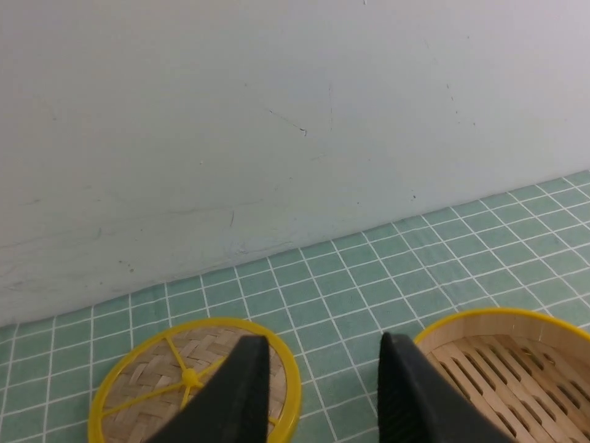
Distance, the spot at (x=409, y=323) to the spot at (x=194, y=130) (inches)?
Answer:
About 13.7 inches.
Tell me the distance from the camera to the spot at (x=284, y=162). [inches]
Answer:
About 28.4 inches.
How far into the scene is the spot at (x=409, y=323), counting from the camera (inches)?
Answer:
About 26.8 inches.
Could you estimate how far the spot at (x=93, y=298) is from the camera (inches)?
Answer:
About 29.9 inches.
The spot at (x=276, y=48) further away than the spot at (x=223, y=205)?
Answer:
No.
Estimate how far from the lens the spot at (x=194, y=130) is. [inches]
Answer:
About 25.7 inches.
